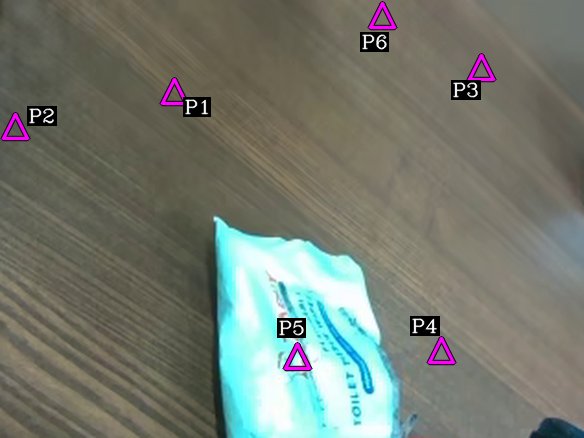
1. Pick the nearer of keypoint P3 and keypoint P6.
Going with keypoint P6.
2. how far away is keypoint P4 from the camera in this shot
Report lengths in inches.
About 12.8 in from the camera.
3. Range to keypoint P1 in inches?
I'd say 11.3 in.
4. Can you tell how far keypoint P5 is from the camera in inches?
The camera is 8.4 in from keypoint P5.
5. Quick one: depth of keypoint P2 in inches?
I'd estimate 8.7 in.
